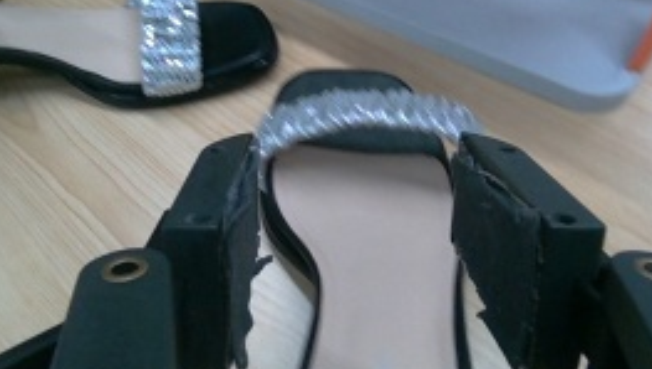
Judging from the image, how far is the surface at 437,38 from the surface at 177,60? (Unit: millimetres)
~146 mm
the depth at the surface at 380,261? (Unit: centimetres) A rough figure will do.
~21 cm
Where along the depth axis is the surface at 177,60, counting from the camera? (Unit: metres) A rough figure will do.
~0.27 m
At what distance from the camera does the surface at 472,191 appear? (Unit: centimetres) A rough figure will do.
~10 cm
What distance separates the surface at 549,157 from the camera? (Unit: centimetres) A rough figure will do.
~26 cm
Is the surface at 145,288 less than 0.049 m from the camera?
no
